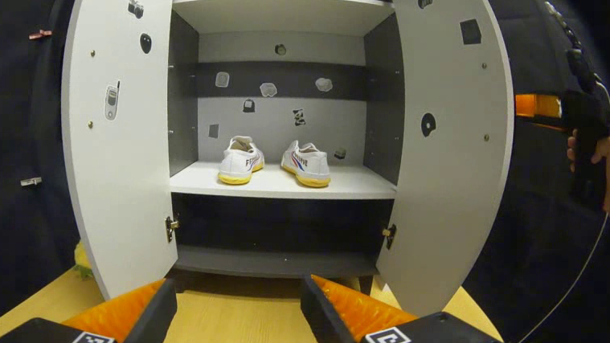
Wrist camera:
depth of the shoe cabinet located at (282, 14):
528 millimetres
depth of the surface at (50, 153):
610 millimetres
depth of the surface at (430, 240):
364 millimetres
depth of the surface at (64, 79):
157 millimetres
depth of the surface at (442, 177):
354 millimetres
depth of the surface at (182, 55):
500 millimetres
